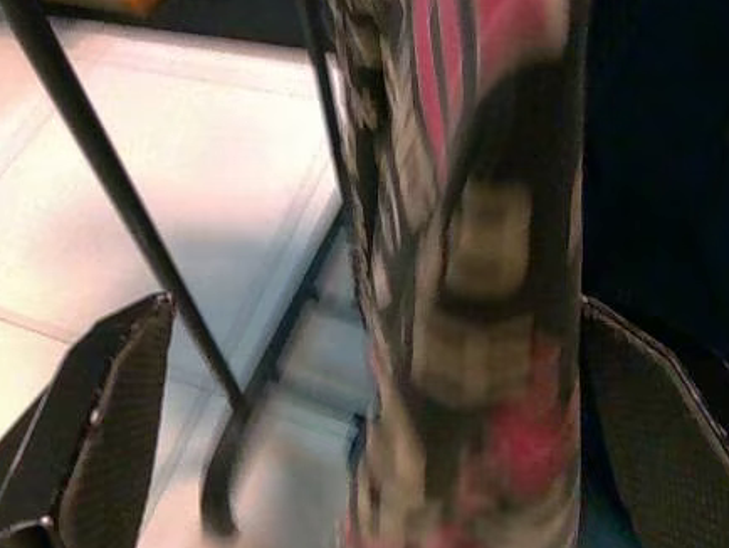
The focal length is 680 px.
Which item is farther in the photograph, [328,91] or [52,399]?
[328,91]

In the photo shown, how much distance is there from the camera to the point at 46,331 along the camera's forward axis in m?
0.833

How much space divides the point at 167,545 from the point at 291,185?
46.6cm

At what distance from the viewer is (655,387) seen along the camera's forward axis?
8.8 cm

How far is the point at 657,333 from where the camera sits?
92 millimetres

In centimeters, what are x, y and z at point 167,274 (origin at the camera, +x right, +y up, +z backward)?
(-13.8, 0.0, -46.4)

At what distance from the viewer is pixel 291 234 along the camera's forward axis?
2.866 ft

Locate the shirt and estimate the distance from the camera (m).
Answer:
(472,236), 0.083 m

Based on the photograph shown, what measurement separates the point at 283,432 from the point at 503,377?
27.21 inches

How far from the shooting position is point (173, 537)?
2.308 feet

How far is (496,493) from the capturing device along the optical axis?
10.6 centimetres

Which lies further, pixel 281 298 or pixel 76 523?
pixel 281 298

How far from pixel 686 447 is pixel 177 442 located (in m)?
0.729

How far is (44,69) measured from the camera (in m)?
0.361

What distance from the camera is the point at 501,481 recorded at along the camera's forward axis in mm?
103

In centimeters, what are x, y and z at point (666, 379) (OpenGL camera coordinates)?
(3.7, -1.3, -8.6)

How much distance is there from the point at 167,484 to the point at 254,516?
10.1 centimetres
